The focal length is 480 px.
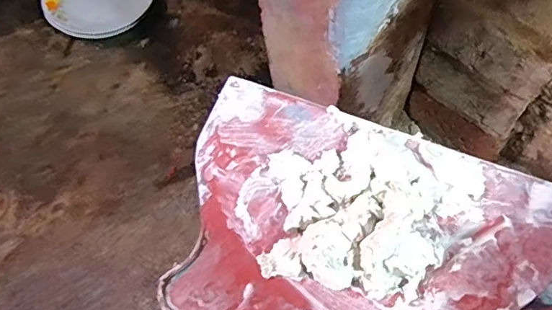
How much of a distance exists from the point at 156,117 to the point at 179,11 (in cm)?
26.4

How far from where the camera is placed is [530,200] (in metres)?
0.242

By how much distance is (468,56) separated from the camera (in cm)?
63.3

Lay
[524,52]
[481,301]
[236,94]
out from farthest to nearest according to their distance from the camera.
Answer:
[524,52], [236,94], [481,301]

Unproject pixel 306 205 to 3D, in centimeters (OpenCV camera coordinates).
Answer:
(1.8, 2.8, 26.6)

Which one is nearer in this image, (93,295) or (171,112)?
(93,295)

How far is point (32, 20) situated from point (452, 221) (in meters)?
1.113

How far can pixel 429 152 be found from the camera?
25.9 cm

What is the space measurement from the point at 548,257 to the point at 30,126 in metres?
0.932

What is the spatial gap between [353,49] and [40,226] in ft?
1.992

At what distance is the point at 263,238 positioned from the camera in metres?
0.273

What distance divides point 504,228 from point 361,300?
3.40 inches

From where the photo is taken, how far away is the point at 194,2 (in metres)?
1.064

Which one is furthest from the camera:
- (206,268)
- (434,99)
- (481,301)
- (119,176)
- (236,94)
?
(119,176)

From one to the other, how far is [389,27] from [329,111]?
0.304m

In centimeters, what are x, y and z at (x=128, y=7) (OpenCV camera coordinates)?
(-30.3, -30.8, 107.8)

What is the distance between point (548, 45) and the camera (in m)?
0.532

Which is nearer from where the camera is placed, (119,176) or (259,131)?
(259,131)

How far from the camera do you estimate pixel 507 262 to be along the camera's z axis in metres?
0.236

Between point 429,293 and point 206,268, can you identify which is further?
point 206,268

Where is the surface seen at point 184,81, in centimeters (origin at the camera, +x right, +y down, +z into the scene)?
(-17.4, -14.2, 98.3)

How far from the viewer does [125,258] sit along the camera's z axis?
78.4 cm

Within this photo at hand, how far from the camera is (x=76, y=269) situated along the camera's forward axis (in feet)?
2.563
